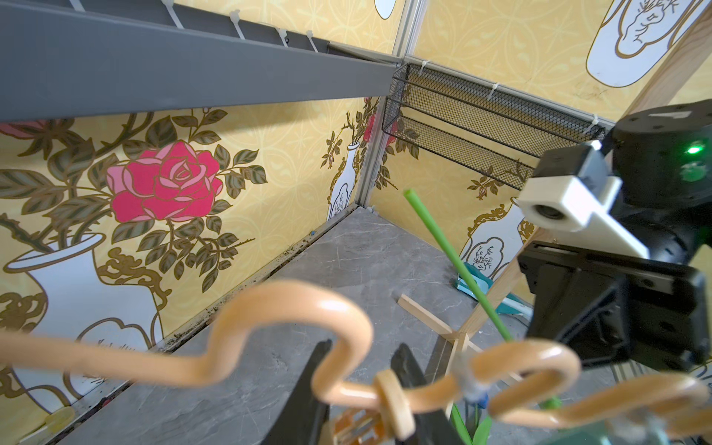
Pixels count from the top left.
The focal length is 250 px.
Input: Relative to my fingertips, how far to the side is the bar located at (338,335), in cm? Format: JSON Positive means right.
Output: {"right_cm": -0.5}
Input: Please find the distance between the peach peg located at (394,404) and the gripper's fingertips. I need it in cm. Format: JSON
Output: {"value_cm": 3.2}
